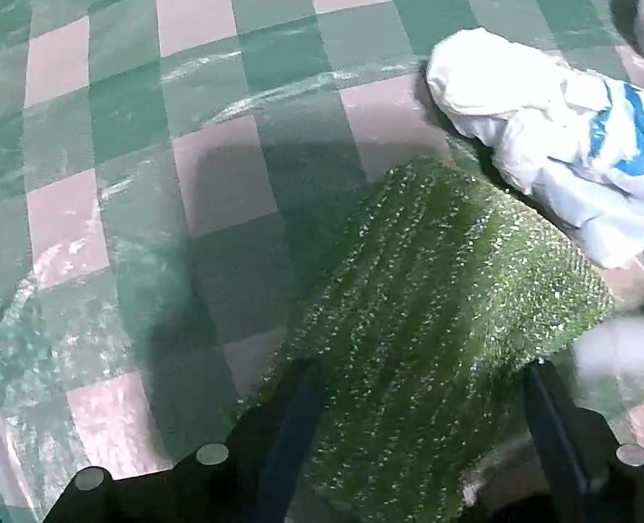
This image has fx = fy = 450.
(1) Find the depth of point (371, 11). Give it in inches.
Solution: roughly 5.7 inches
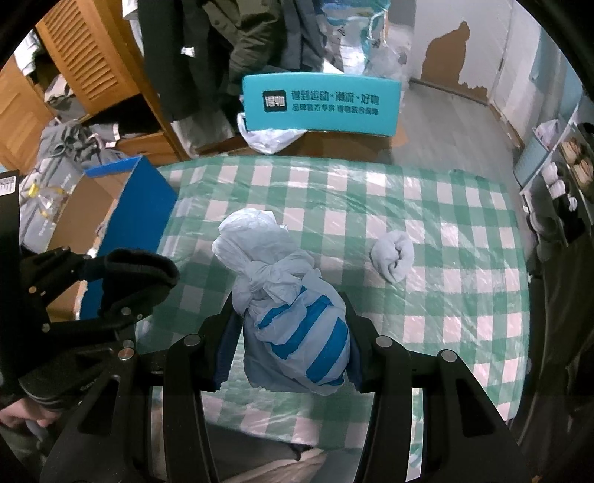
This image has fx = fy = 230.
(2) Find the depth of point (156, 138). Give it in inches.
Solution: roughly 29.9 inches
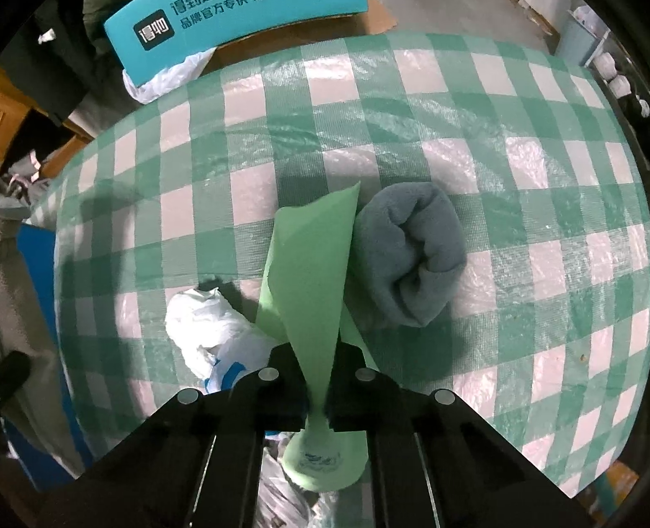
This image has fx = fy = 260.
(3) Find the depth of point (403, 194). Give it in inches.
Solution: roughly 3.6 inches
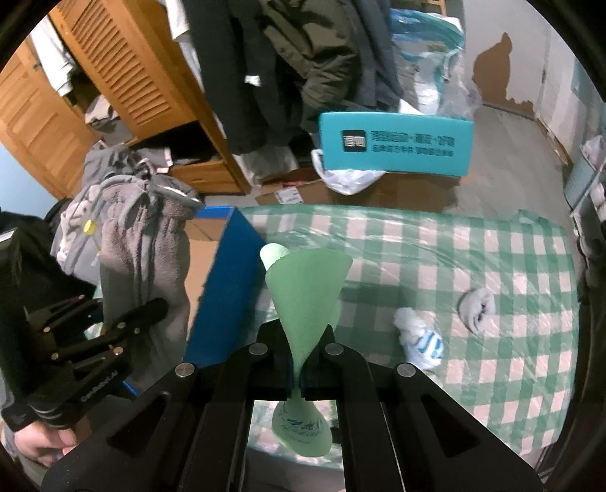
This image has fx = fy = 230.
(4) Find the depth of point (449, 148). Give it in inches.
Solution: roughly 15.1 inches
